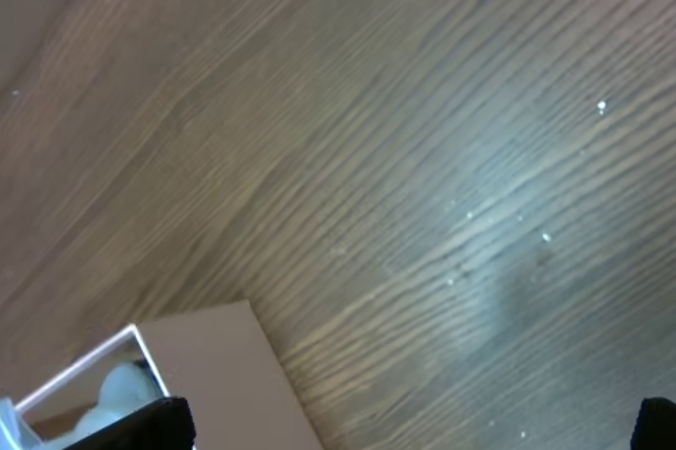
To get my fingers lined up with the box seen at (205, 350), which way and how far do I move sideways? 132 millimeters left.
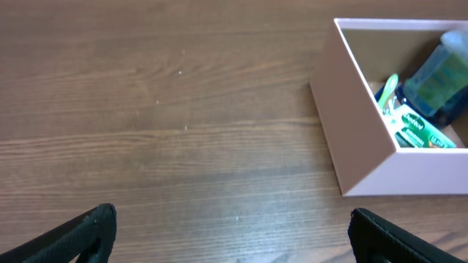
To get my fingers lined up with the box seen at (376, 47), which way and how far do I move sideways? 193 millimeters right.
